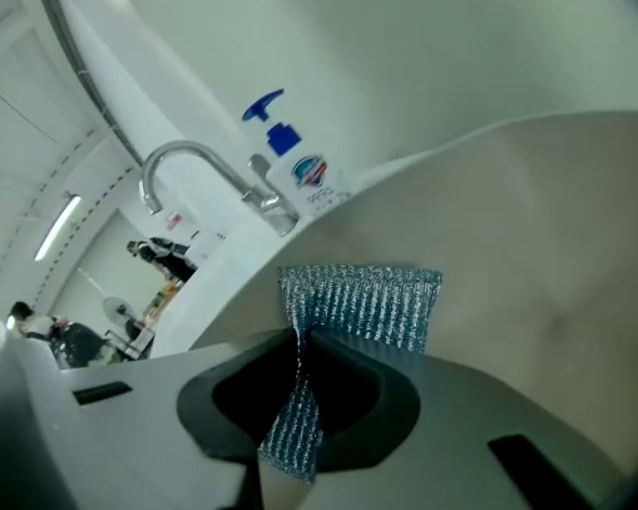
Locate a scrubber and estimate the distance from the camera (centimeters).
column 367, row 305, 11.3 cm
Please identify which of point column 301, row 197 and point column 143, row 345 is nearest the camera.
point column 301, row 197
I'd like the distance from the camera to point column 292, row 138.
~15.8 cm
